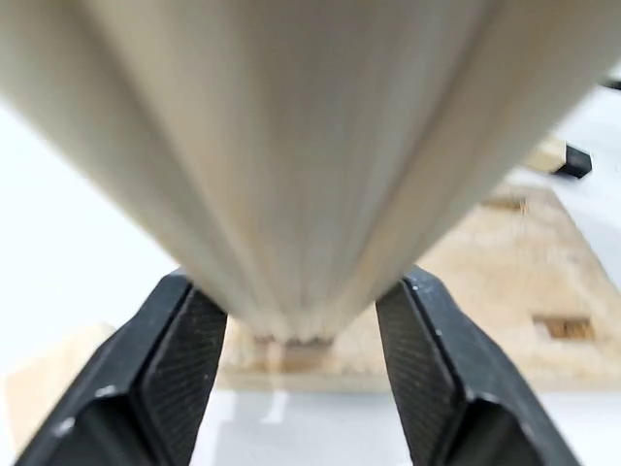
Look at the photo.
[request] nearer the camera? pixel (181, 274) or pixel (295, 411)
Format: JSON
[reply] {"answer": "pixel (181, 274)"}
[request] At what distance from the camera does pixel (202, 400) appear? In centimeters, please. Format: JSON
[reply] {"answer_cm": 7.1}
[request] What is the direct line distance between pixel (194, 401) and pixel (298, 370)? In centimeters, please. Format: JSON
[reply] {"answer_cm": 5.2}
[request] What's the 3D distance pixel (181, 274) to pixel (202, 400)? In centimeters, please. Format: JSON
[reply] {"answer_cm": 3.1}
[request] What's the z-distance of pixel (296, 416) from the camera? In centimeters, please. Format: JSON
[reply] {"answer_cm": 12.5}
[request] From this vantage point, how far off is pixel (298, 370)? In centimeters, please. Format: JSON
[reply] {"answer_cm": 11.2}
